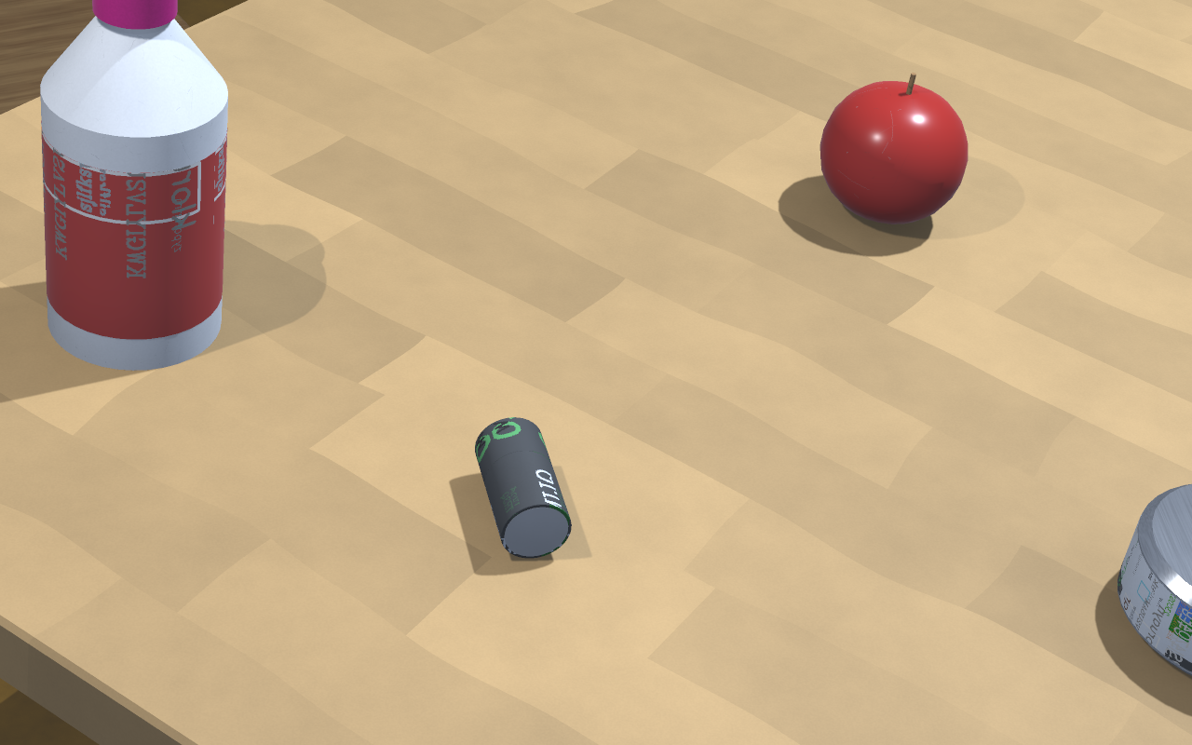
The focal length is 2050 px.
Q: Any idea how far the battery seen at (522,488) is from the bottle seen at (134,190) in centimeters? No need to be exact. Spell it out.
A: eighteen centimetres
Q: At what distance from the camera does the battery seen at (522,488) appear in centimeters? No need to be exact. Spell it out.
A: seventy-three centimetres
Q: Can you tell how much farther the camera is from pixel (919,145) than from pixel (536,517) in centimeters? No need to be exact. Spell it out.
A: nineteen centimetres
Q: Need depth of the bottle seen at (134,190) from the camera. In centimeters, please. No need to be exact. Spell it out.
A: seventy-five centimetres
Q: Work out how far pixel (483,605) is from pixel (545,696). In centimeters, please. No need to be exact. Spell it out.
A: five centimetres
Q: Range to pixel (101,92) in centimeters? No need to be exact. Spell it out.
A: seventy-four centimetres
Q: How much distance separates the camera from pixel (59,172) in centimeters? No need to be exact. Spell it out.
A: seventy-five centimetres
